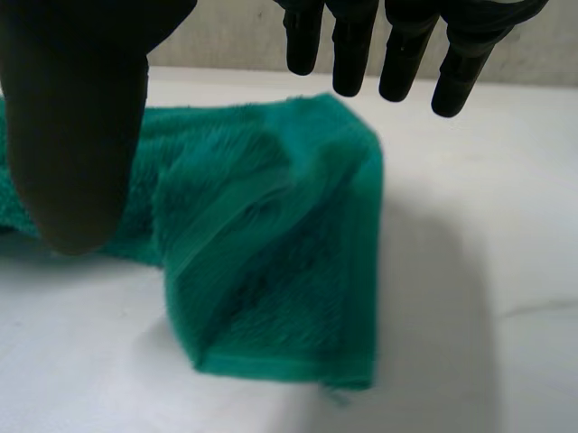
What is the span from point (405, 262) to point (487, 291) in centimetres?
3.5

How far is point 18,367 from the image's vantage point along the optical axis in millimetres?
128

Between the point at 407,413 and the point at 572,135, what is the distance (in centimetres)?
33.0

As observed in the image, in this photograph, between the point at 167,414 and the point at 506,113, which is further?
the point at 506,113

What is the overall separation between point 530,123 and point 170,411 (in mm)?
398

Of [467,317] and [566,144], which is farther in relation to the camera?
[566,144]

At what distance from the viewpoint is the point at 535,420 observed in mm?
104

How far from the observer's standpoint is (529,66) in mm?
511

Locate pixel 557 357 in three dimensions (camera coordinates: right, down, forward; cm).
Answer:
(9.4, 5.0, 12.2)

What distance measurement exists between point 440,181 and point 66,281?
22.3 centimetres

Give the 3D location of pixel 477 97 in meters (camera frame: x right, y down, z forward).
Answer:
(0.244, -0.148, 0.450)

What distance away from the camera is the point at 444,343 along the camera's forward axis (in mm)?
128

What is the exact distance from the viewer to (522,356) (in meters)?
0.12

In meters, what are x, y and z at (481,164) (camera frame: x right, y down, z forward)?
(0.143, -0.036, 0.259)

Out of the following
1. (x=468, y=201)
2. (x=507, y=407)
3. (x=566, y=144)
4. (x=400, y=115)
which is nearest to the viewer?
(x=507, y=407)

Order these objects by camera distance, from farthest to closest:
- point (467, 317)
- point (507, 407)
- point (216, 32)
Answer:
point (216, 32) → point (467, 317) → point (507, 407)

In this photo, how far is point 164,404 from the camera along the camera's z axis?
11.5cm

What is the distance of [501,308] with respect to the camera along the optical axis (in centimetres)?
14.1

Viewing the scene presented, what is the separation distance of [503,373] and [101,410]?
0.436 feet

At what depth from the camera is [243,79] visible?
61.6 centimetres

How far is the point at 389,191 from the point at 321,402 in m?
0.14

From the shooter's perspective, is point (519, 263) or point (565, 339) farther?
point (519, 263)

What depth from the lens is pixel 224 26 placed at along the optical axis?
0.70 m
